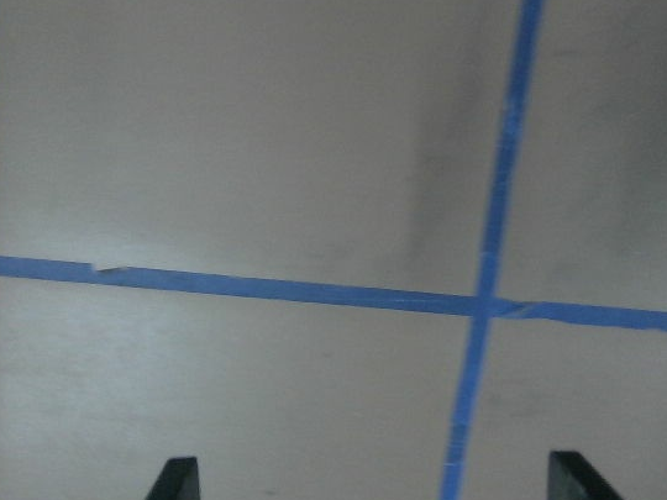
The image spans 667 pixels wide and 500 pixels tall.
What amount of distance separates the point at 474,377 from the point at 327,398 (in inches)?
2.95

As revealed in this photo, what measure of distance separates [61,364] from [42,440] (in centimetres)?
4.3

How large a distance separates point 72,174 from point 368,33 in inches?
5.98

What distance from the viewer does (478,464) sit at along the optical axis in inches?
11.70

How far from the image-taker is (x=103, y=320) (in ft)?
0.923

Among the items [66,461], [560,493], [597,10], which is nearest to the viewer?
[560,493]

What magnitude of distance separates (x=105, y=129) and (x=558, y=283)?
228 mm

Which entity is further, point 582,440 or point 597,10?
point 582,440

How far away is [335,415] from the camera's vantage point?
0.292m

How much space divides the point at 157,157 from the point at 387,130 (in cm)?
10.8

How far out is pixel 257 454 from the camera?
0.967 ft

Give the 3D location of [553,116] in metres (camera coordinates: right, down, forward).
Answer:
(0.102, -0.062, 0.268)

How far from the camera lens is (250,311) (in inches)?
11.09

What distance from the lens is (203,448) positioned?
0.294 metres

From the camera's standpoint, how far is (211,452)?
29.4 centimetres

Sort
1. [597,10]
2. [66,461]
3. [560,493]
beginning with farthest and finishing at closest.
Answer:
[66,461] → [597,10] → [560,493]

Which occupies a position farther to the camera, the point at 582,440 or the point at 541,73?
the point at 582,440

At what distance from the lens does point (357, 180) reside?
0.272 m

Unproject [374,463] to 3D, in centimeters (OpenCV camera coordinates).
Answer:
(2.1, 11.1, 29.6)

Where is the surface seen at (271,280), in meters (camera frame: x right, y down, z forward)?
(-0.030, 0.015, 0.279)

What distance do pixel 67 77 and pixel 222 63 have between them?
71 mm

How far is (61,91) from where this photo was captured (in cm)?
26.3
